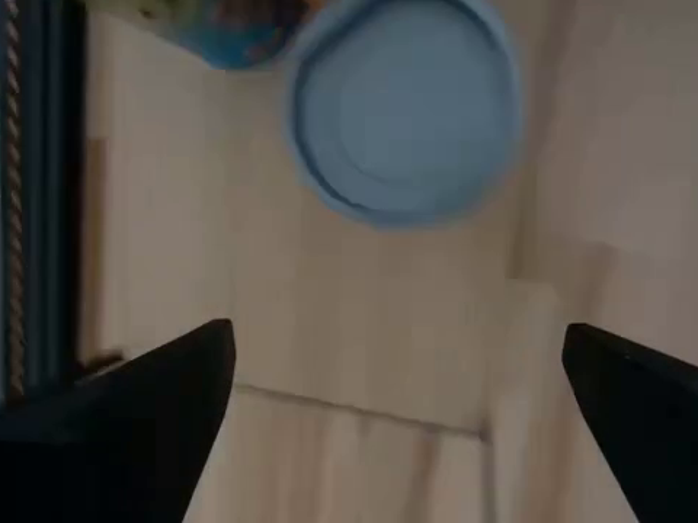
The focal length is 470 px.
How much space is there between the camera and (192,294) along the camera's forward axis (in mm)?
222

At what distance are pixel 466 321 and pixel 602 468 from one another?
4.73 inches

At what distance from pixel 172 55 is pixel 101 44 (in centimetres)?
4.2

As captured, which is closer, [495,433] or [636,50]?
[636,50]

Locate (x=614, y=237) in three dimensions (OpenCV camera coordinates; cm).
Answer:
(12.5, -1.1, 21.5)

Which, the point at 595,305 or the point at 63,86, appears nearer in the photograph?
the point at 595,305

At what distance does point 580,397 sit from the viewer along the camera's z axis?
100 mm

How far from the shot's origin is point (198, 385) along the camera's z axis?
0.085m

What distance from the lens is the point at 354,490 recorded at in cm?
26.6

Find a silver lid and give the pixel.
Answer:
(407, 108)

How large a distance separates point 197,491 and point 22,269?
0.167m

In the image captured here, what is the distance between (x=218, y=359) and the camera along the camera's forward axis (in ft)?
0.310

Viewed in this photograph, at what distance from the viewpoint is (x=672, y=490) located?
0.245ft

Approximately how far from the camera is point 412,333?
0.199 m

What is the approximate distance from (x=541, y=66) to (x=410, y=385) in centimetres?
15.6

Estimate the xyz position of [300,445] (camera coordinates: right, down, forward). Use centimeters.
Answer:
(-2.8, 10.6, 27.0)

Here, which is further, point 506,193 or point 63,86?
point 63,86

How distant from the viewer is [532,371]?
0.233 m
